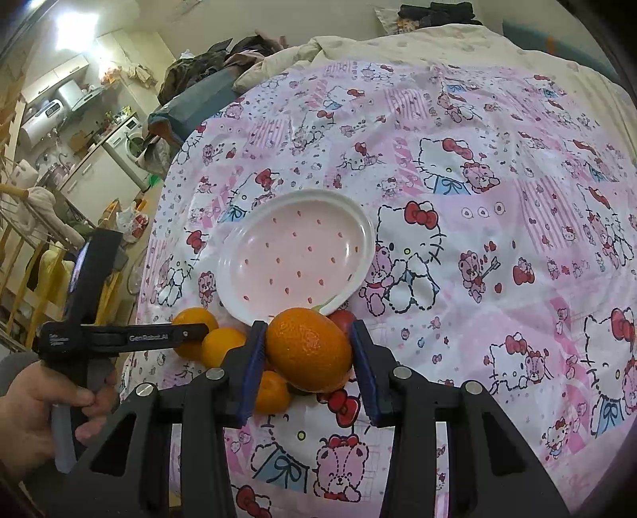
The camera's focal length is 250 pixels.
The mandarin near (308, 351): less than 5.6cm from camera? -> no
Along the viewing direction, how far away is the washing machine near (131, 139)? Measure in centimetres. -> 189.4cm
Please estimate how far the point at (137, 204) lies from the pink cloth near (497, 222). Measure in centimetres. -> 266.0cm
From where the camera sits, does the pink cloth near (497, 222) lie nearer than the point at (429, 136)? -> yes
